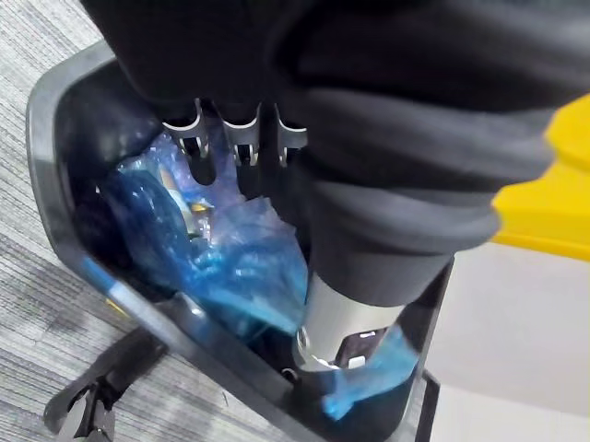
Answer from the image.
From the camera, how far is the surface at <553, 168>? Approx. 28.0 cm.
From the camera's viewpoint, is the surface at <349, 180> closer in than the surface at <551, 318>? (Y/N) Y.
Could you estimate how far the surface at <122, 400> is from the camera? Approx. 43.0 cm.
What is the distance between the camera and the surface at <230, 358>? Approx. 17.1 cm.
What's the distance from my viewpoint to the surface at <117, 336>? Approx. 43.1 cm.
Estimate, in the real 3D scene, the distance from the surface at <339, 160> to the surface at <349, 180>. Approx. 0.6 cm.
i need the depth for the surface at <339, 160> Approx. 6.1 cm.
